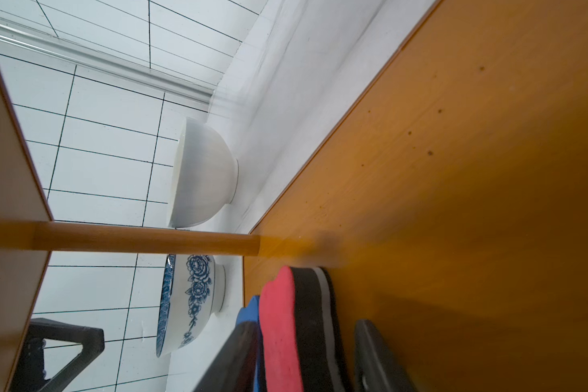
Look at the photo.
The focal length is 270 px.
(1) How far is it from the fingertips to the white bowl at <193, 279>? (in inches) Leave out the unit.
Solution: 8.0
